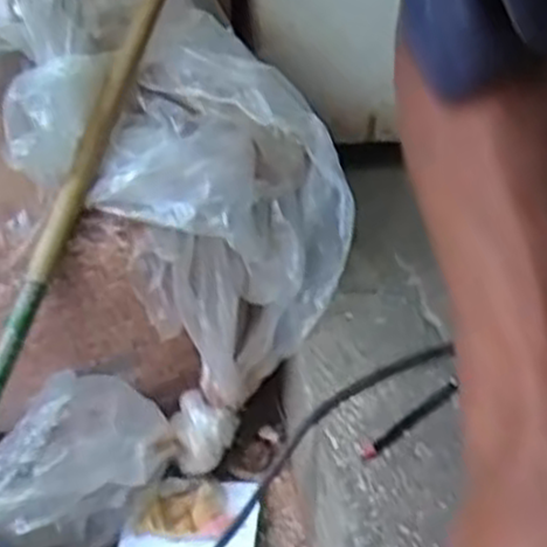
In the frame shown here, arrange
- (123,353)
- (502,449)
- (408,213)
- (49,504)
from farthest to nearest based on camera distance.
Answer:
(408,213) → (123,353) → (49,504) → (502,449)

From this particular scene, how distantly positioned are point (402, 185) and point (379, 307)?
152 mm

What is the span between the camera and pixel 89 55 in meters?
0.645

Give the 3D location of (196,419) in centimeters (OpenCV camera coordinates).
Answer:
(-6.1, 11.6, 70.9)

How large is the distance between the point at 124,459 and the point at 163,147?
0.769ft

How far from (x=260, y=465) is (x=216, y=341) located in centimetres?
12.4

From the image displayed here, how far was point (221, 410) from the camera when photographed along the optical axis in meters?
0.712

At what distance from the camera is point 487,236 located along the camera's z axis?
35.8cm

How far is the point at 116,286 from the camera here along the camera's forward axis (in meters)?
0.681

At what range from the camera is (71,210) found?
650 millimetres

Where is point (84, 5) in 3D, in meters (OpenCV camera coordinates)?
(-0.147, -0.208, 0.668)

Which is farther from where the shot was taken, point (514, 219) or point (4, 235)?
point (4, 235)

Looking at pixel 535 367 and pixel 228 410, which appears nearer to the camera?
pixel 535 367

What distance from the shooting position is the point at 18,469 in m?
0.617

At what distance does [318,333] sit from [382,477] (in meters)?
0.144

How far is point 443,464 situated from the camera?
625mm

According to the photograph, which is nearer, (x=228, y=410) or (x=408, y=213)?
(x=228, y=410)

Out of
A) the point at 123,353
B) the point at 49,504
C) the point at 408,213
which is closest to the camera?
the point at 49,504

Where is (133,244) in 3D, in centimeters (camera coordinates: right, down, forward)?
(-10.5, -2.2, 65.9)

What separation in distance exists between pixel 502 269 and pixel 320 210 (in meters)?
0.369

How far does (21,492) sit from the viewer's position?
622 millimetres

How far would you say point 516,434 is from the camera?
333 millimetres

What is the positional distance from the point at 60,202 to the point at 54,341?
10.9cm
